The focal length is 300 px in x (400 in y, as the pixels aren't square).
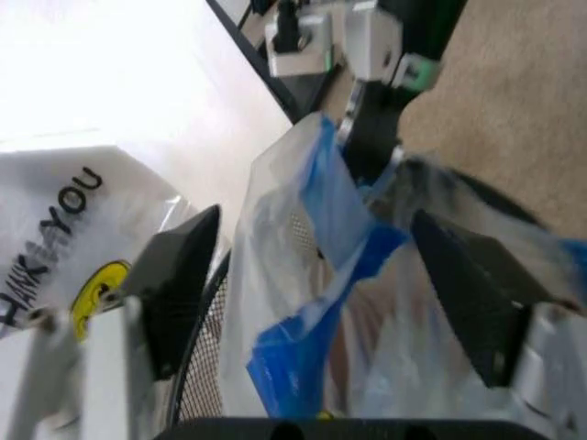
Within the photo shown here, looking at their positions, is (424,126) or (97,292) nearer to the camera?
(97,292)

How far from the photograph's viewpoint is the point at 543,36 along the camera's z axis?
1.784ft

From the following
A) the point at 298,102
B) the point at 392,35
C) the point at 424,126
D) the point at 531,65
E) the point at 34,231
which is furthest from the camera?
the point at 298,102

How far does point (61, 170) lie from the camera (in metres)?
0.353

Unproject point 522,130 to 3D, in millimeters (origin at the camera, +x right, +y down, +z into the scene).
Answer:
(385, -115, 494)

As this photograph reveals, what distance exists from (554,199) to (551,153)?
0.212 feet

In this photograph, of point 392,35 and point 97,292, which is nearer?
point 392,35

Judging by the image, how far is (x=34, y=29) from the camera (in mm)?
392

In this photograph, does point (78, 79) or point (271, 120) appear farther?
point (271, 120)

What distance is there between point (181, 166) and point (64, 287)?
8.55 inches

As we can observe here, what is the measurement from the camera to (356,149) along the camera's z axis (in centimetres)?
17.8

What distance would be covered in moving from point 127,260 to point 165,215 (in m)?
0.069

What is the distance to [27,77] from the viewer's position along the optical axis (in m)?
0.376

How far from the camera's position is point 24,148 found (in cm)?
33.0

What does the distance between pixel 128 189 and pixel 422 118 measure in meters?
0.608

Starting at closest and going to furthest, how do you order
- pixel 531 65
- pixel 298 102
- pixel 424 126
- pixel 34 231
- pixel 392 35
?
pixel 392 35
pixel 34 231
pixel 531 65
pixel 424 126
pixel 298 102

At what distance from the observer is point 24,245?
34.3cm

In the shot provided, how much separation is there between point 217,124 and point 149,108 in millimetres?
134

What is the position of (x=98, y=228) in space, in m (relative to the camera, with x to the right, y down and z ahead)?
(-0.254, 0.006, 0.391)

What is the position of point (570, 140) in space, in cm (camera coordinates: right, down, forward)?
(40.7, -8.9, 43.3)

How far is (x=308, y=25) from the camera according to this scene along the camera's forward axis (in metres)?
0.173

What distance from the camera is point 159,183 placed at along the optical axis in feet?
1.407

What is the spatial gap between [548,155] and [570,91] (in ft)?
0.310
